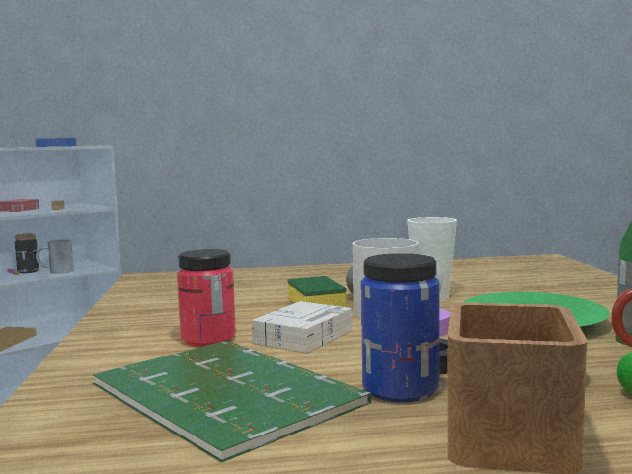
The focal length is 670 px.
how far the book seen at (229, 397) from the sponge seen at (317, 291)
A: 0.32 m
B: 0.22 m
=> A
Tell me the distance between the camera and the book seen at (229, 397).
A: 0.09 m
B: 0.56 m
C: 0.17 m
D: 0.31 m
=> B
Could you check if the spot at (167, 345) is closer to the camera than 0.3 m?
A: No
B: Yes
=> A
